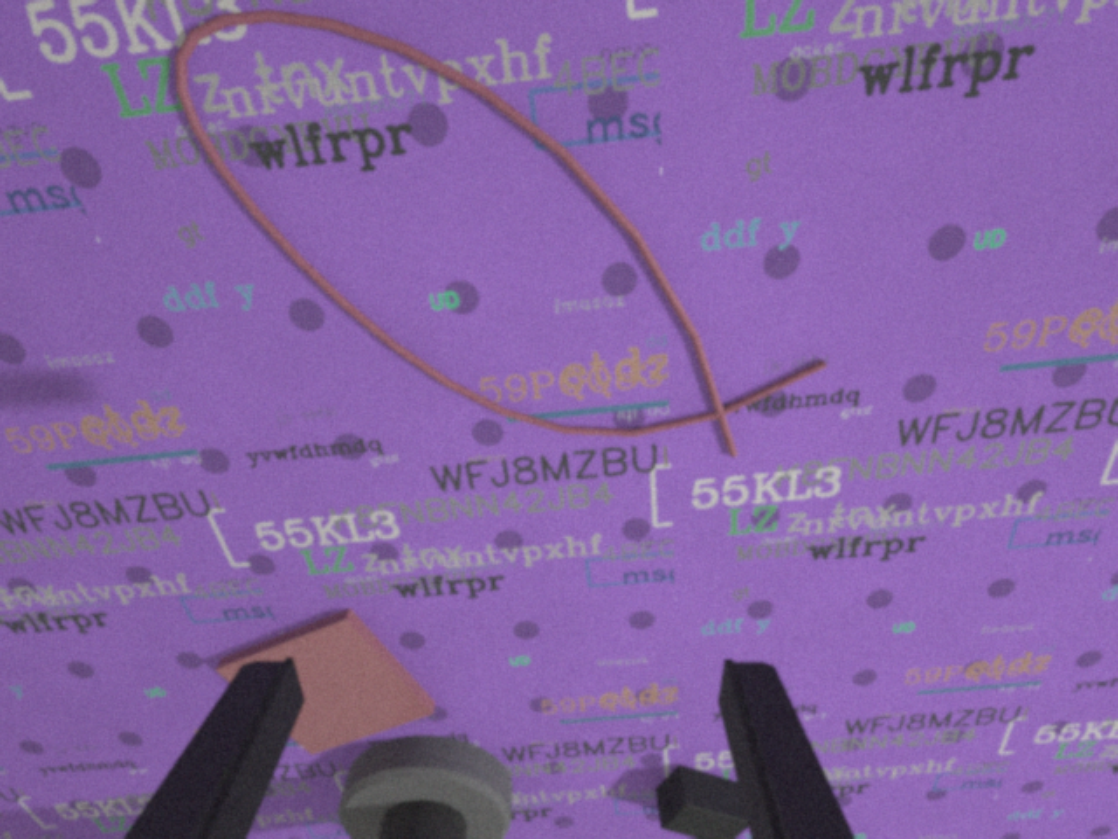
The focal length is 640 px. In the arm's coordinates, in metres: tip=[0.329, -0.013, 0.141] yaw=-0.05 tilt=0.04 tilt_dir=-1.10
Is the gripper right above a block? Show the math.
Block: at (701, 804)
Spot straight below the gripper: (529, 362)
Gap right in the image ≈ 0.080 m
Gap up in the image ≈ -0.240 m
Image right, in the arm's axes = (cos(yaw), sin(yaw)) = (cos(-0.05), sin(-0.05)) = (0.999, -0.050)
Image up, in the arm's axes = (-sin(yaw), cos(yaw)) = (0.050, 0.999)
Move = gap right × image right + gap up × image up = 0.080 × (0.999, -0.050) + (-0.240) × (0.050, 0.999) = (0.068, -0.244) m
Target = tip + move = (0.329, -0.013) + (0.068, -0.244) = (0.397, -0.257) m
Length of the move = √(0.068² + (-0.244)²) = 0.253 m
Lined up (within 0.02 m)? 0.253 ≥ 0.02, so no
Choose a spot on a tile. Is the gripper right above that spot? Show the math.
Tile: at (341, 680)
Spot straight below the gripper: (529, 362)
Gap right in the image ≈ -0.093 m
Gap up in the image ≈ -0.157 m
Image right, in the arm's axes = (cos(yaw), sin(yaw)) = (cos(-0.05), sin(-0.05)) = (0.999, -0.050)
Image up, in the arm's axes = (-sin(yaw), cos(yaw)) = (0.050, 0.999)
Move = gap right × image right + gap up × image up = -0.093 × (0.999, -0.050) + (-0.157) × (0.050, 0.999) = (-0.101, -0.152) m
Target = tip + move = (0.329, -0.013) + (-0.101, -0.152) = (0.228, -0.165) m
Length of the move = √((-0.101)² + (-0.152)²) = 0.182 m
Lined up (within 0.02 m)? 0.182 ≥ 0.02, so no
